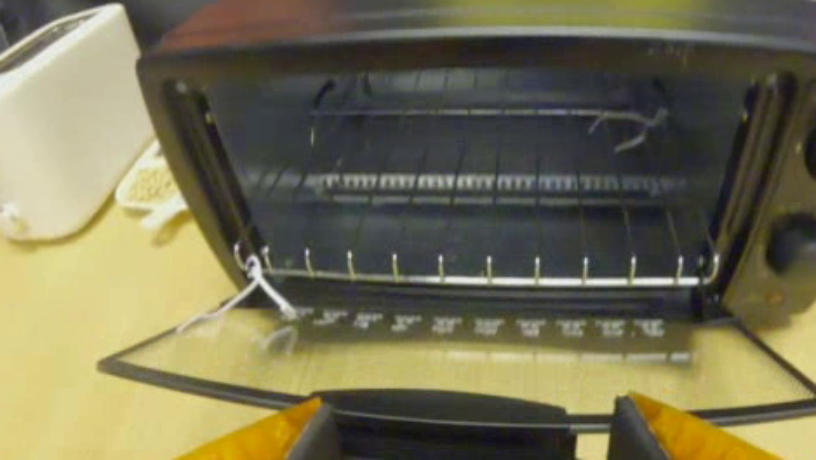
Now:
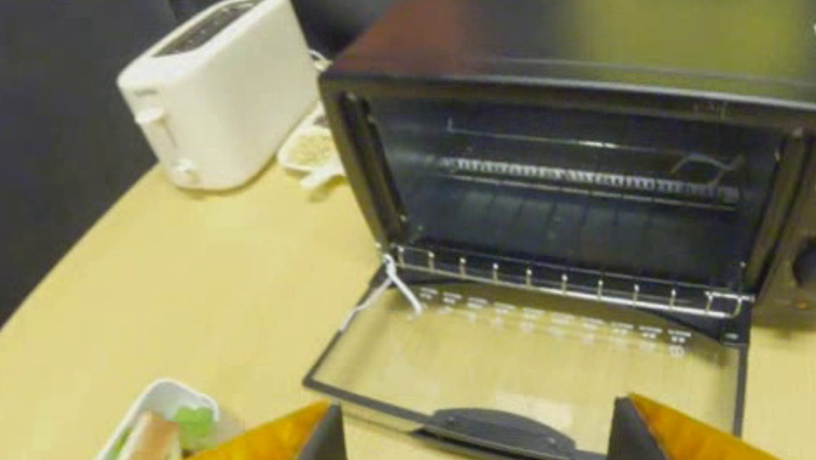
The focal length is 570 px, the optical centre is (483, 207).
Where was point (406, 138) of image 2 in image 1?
[256, 129]
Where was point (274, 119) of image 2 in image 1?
[109, 151]
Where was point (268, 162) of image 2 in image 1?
[105, 203]
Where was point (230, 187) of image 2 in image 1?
[63, 235]
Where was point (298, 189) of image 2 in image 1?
[139, 231]
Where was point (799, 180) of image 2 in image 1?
[775, 140]
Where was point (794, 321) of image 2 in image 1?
[763, 319]
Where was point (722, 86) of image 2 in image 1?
[675, 26]
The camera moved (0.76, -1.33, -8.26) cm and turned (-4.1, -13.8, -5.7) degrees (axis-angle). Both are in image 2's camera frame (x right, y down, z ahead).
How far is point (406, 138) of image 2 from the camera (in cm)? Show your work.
Match in image 1: (256, 129)
Lens distortion: too large to triangulate
Estimated depth ~ 37.3 cm
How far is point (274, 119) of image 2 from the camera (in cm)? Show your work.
Match in image 1: (109, 151)
Lens distortion: too large to triangulate
Estimated depth ~ 56.5 cm
